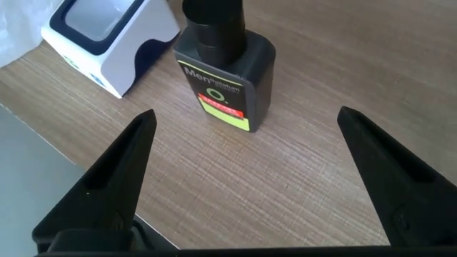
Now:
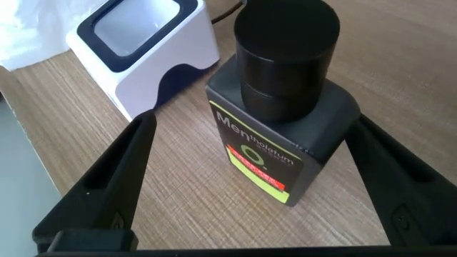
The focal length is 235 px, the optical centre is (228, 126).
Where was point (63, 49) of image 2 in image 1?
[34, 45]
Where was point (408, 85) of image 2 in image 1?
[331, 27]
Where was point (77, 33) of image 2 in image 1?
[50, 26]
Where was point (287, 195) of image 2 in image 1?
[247, 120]
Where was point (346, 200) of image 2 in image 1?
[293, 120]
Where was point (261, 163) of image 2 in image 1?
[222, 98]
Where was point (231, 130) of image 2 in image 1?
[197, 78]
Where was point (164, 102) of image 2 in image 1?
[141, 75]
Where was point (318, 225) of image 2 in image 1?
[275, 141]
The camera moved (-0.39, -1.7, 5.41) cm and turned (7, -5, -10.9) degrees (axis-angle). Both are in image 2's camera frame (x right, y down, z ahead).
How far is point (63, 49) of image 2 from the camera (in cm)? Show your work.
Match in image 1: (34, 45)
Lens distortion: small
Corrected for the turn = (34, 45) rotated by (-7, 5, 10.9) degrees = (87, 50)
Parallax in x = 87 - 63 = 24 px
Pixels from centre = 87 - 228 = -141 px
Depth = (focal length · move right - pixels from centre · move ahead) / parallax = (235 · (-0.39) - (-141) · 5.41) / 24 = (-91.65 - (-762.81)) / 24 = 671.16 / 24 = 28.0 cm
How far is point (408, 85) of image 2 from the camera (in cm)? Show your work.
Match in image 1: (331, 27)
Lens distortion: small
Corrected for the turn = (331, 27) rotated by (-7, 5, 10.9) degrees = (366, 78)
Parallax in x = 366 - 408 = -42 px
Pixels from centre = 366 - 228 = 138 px
Depth = (focal length · move right - pixels from centre · move ahead) / parallax = (235 · (-0.39) - 138 · 5.41) / (-42) = (-91.65 - 746.58) / (-42) = -838.23 / (-42) = 20.0 cm
